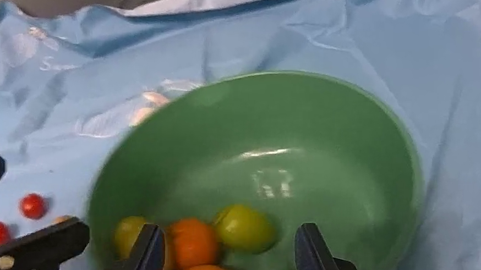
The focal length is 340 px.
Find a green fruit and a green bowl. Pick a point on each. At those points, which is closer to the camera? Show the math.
Green fruit: pixel (246, 226), depth ~ 22.0 cm
Green bowl: pixel (289, 119), depth ~ 27.2 cm
Comparison: 22.0 < 27.2
Closer to the camera: green fruit
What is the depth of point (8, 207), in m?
0.330
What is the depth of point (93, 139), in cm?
36.6
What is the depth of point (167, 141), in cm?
27.0
